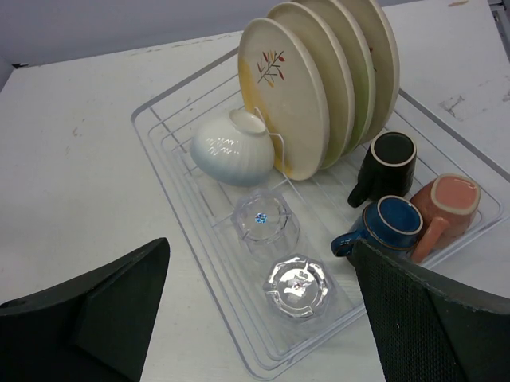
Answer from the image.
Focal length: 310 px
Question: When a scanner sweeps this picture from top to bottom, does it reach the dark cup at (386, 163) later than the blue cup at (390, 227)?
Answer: no

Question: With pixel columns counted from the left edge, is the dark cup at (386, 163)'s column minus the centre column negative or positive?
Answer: positive

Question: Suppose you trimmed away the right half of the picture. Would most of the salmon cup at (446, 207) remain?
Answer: no

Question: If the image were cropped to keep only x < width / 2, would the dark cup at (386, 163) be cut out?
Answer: yes

